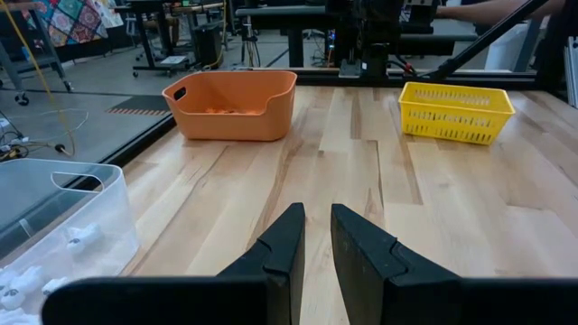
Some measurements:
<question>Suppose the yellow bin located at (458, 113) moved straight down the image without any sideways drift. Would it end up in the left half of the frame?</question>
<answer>no</answer>
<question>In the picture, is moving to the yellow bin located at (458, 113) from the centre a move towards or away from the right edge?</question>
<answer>towards</answer>
